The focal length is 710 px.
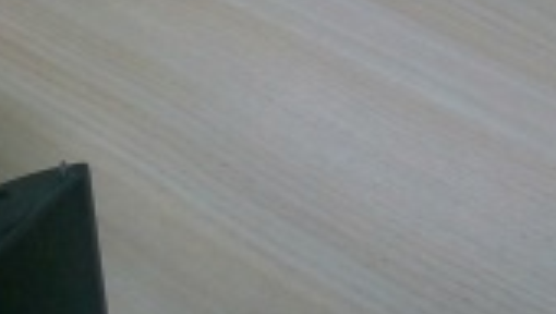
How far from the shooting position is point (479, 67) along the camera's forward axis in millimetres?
174

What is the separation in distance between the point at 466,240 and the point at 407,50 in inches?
2.12

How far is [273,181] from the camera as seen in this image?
6.46 inches

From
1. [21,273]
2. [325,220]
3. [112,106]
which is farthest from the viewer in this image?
[112,106]

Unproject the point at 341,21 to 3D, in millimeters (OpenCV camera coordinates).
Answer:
(17, -36, 186)

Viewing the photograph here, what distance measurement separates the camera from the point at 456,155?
0.533 ft

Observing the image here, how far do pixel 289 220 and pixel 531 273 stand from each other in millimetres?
54

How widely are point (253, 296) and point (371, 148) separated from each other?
43 mm

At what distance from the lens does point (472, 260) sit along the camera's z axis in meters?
0.15

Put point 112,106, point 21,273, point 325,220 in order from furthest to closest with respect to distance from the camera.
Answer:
point 112,106, point 325,220, point 21,273

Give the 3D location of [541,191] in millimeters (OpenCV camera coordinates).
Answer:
(60, 8, 156)

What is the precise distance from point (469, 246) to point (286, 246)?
0.130 ft

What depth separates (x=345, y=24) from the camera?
185 millimetres

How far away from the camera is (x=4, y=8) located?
199 mm

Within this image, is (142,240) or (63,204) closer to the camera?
(63,204)

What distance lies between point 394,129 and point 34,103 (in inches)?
3.44

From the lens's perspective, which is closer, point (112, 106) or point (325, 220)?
point (325, 220)

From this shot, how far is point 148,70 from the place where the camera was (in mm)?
184

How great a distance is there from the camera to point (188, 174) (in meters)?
0.17

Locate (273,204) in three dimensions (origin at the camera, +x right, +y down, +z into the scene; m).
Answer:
(-0.001, 0.011, 0.161)

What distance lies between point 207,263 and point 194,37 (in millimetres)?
63

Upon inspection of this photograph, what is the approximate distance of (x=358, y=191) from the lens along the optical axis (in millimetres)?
160
